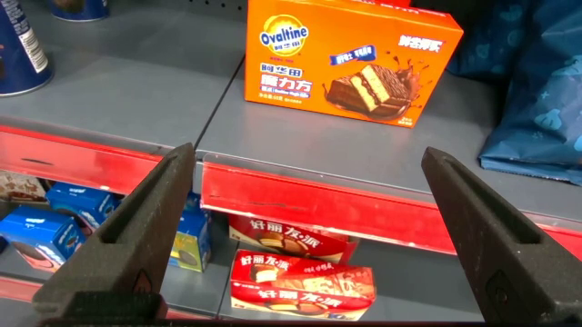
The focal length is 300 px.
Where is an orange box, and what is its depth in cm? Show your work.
Location: (350, 63)
Edges: (246, 39), (443, 72)
Span in the image = sqrt((443 - 246)^2 + (72 - 39)^2) = 200 px
True span: about 18.0 cm
Depth = focal length * true span / span in the image = 300 * 18.0 / 200 = 27.0 cm
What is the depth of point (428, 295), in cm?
66.5
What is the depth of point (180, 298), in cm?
58.3
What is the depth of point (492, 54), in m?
0.37
